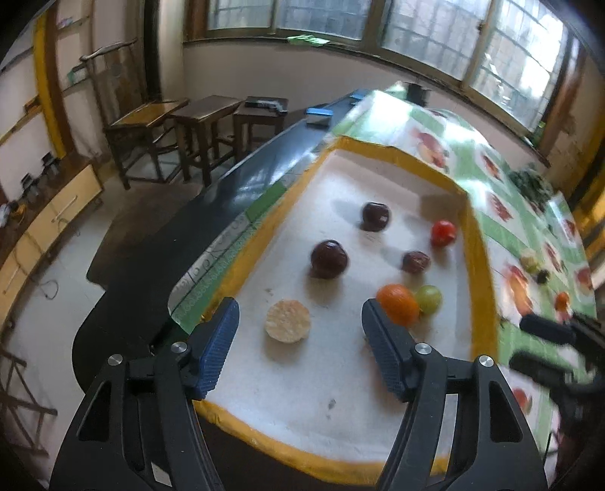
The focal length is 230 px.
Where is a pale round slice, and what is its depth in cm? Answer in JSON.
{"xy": [288, 319], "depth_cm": 14.5}
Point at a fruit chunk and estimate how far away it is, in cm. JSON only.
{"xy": [396, 299], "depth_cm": 14.6}
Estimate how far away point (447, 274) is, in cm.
20.5
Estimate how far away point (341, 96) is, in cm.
119.5
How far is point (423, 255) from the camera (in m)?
0.19
